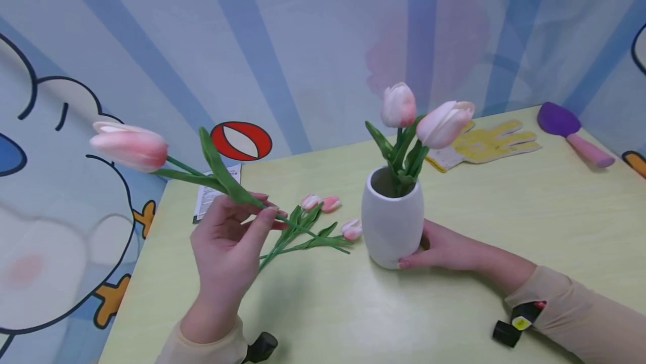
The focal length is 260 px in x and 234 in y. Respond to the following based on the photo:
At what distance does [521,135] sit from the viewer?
56.8cm

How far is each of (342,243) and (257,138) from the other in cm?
33.7

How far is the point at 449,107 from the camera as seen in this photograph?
8.12 inches

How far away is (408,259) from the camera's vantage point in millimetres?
375

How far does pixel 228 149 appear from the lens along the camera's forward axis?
0.64 meters

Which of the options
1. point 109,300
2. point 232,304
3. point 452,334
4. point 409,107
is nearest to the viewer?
point 409,107

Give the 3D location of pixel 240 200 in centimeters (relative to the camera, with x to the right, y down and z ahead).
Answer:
(-8.2, 2.0, 25.5)

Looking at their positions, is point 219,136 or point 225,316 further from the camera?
point 219,136

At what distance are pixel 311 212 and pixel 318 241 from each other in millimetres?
64

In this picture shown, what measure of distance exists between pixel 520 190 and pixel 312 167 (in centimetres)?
42.2

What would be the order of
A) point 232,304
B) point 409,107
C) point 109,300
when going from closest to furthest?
1. point 409,107
2. point 232,304
3. point 109,300

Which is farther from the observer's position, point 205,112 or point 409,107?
point 205,112

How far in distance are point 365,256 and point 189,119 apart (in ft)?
1.60

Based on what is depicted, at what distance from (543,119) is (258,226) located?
667 millimetres

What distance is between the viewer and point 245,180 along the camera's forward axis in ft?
2.20

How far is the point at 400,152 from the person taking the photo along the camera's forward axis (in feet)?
0.92

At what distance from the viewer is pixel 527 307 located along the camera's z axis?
0.33 m

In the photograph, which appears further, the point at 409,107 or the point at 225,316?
the point at 225,316

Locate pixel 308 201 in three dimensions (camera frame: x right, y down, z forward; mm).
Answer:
(-33, 44, 548)

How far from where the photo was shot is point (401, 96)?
0.768ft

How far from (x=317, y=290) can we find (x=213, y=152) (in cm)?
33.4

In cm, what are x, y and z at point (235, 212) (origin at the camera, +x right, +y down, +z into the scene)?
(-10.2, 3.9, 30.1)

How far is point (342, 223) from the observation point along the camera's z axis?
1.718ft
